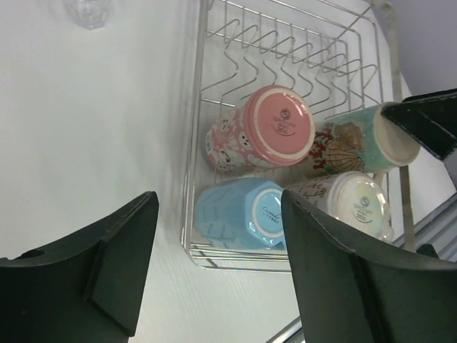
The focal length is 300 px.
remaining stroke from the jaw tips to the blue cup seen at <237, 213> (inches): 2.5
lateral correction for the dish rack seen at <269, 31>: right
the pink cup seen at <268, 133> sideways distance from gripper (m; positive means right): 0.049
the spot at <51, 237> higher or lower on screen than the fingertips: lower
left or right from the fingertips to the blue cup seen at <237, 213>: right
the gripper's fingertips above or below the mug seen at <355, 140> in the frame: below
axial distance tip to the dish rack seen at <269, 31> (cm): 40.9
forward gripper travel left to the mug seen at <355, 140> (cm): 15.6
